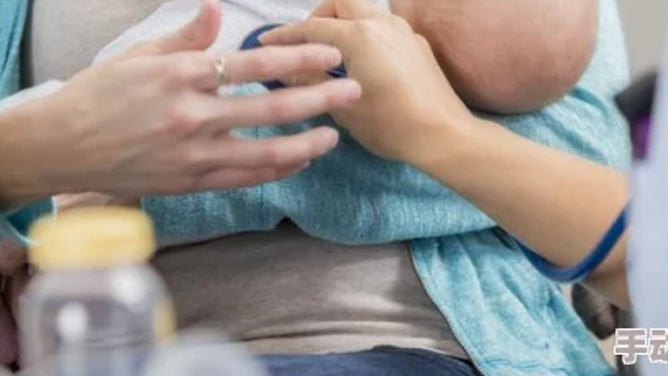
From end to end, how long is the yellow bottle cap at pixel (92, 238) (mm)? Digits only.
51
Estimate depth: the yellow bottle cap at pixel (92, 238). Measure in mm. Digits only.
814
